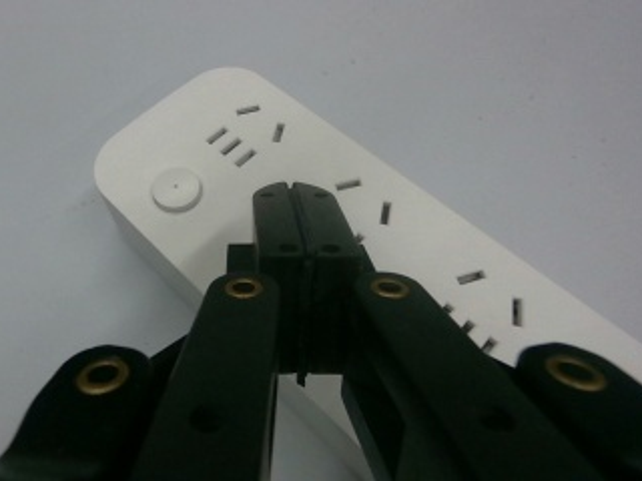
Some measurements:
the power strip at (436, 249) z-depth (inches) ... 4.7
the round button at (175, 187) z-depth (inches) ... 5.0
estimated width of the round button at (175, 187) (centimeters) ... 1.5
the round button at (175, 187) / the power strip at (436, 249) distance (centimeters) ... 7.6
